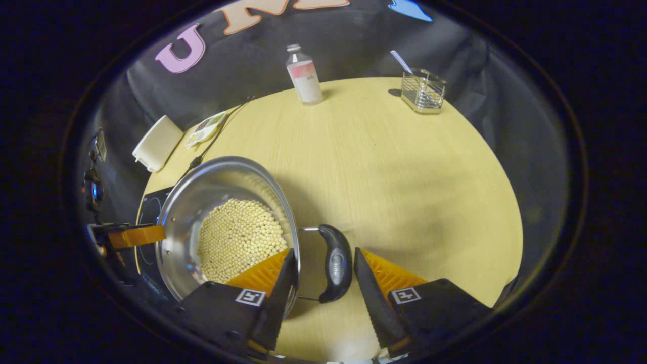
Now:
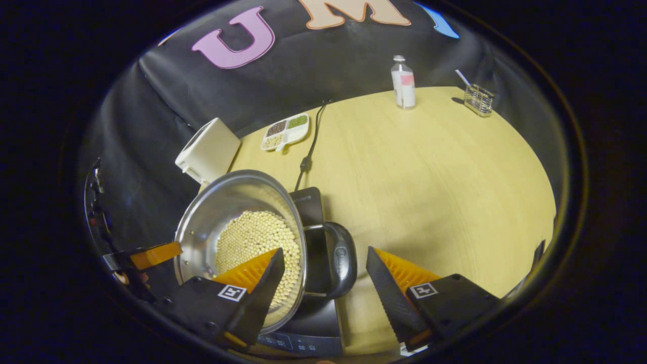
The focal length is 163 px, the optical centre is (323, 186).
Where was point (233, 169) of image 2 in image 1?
[171, 159]
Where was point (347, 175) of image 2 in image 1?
hidden
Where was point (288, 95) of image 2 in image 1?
[219, 93]
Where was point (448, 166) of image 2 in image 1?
[289, 178]
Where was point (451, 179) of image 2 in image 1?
hidden
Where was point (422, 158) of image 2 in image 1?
[267, 167]
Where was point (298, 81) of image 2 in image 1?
[226, 80]
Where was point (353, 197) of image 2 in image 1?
hidden
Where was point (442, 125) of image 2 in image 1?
[331, 124]
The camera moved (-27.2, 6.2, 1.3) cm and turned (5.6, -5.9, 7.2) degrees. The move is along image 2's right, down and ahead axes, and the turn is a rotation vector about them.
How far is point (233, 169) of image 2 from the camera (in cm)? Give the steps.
Match in image 1: (171, 159)
Lens distortion: too large to triangulate
Depth by eye ≈ 47.1 cm
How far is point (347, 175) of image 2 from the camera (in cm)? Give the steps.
Match in image 1: hidden, so can't triangulate
Depth by eye ≈ 31.8 cm
